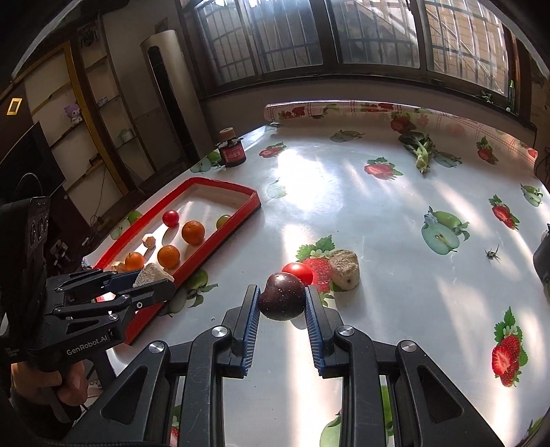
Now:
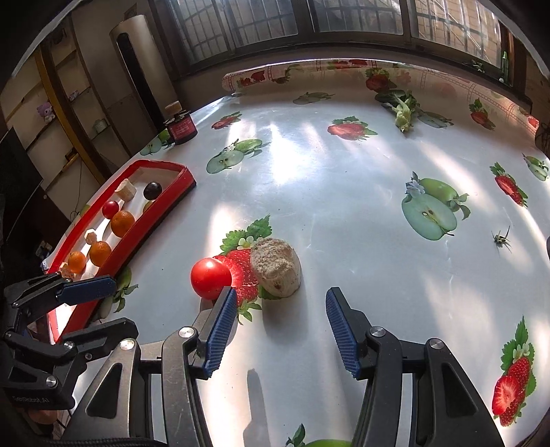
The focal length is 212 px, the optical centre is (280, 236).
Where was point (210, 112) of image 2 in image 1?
[255, 140]
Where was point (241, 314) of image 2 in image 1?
[320, 301]
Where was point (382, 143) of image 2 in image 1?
[406, 182]
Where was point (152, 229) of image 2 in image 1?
[225, 239]
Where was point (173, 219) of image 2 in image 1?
[245, 233]
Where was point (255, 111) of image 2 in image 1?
[298, 144]
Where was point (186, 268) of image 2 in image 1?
[267, 271]
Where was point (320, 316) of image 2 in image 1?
[374, 303]
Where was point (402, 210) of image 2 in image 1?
[421, 234]
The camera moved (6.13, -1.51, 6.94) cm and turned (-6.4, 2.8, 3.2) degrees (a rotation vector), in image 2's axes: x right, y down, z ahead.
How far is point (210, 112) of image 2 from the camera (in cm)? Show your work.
Same point in image 1: (255, 140)
Lens distortion: too large to triangulate
Depth ≈ 47.8 cm
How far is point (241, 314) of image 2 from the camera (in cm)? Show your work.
Same point in image 1: (320, 301)
Lens distortion: small
Without the rotation = (320, 301) rotated by (6.4, -2.8, -3.2) degrees = (311, 273)
Parallax in x = 311 − 241 = 70 px
Pixels from centre = 311 − 280 = 31 px
Depth = (focal length × move right − pixels from centre × move ahead) ÷ parallax = (212 × 6.13 − 31 × 6.94) ÷ 70 = (1299.56 − 215.14) ÷ 70 = 1084.42 ÷ 70 = 15.5 cm
